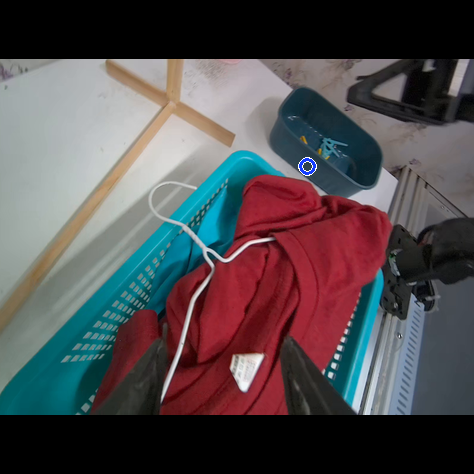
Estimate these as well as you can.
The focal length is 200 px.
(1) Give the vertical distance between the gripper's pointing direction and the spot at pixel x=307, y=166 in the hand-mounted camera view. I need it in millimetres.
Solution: Up: 18 millimetres
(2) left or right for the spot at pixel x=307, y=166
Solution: Right
